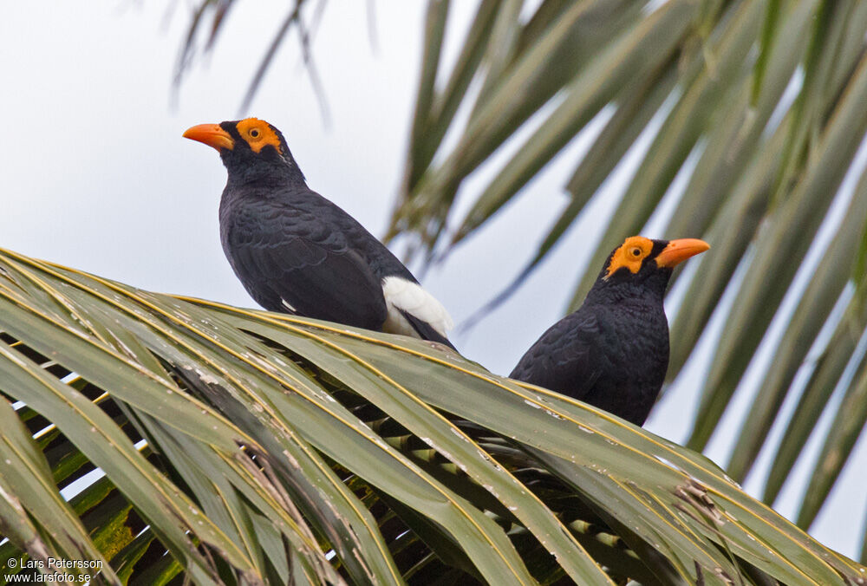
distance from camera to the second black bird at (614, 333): 1045 mm
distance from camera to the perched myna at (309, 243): 1046 mm
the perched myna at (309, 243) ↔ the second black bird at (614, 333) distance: 209 mm
